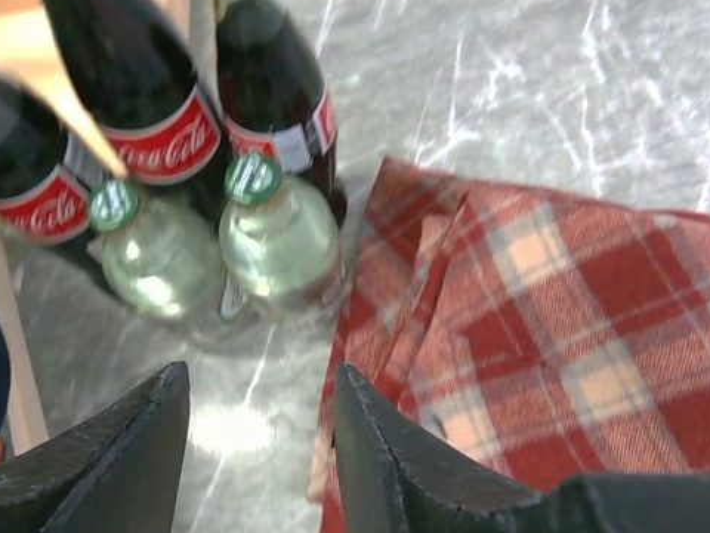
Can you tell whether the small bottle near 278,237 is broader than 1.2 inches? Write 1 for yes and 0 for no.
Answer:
1
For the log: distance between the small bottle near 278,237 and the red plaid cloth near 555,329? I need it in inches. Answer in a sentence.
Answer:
The small bottle near 278,237 and the red plaid cloth near 555,329 sit about 7.2 inches from each other.
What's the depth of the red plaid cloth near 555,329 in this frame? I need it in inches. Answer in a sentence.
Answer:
Along the camera's viewing axis, the red plaid cloth near 555,329 is 13.8 inches out.
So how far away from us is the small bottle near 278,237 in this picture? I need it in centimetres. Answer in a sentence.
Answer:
Seen from the camera, the small bottle near 278,237 lies at a depth of 28.9 centimetres.
